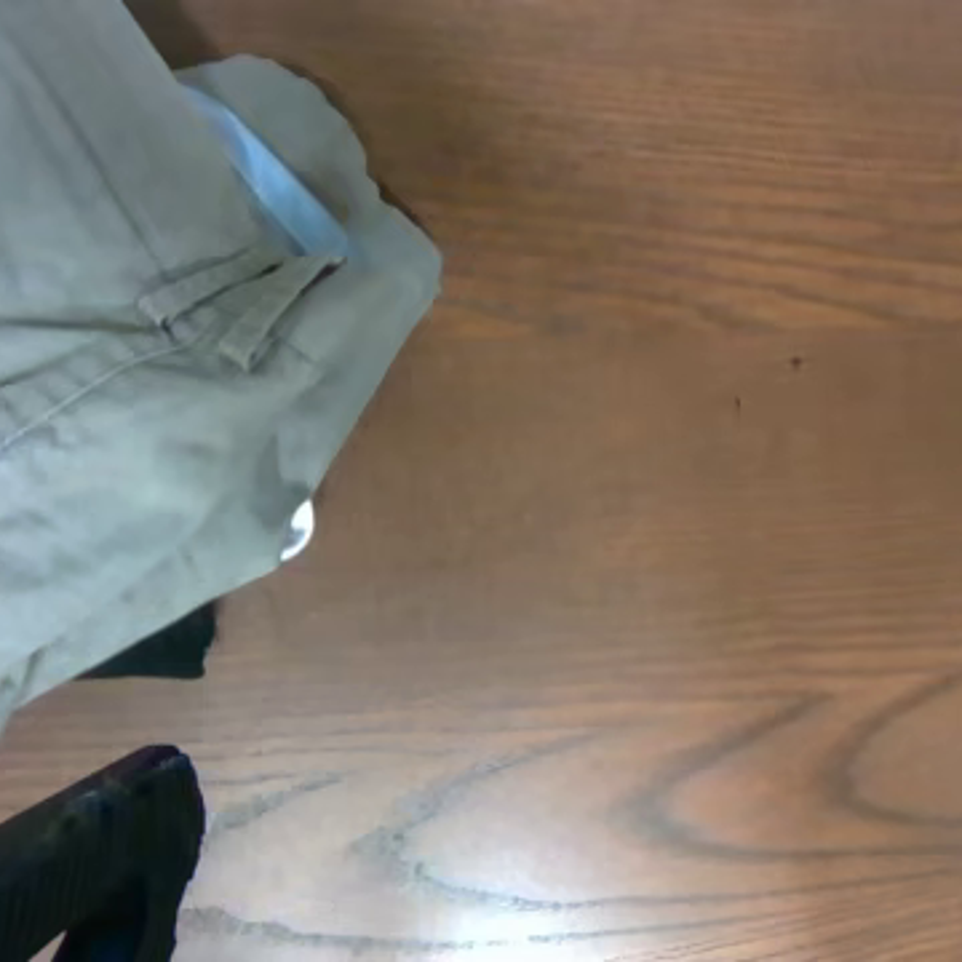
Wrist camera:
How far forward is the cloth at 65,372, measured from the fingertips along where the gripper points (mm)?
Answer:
151
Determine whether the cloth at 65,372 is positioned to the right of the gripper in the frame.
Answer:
no
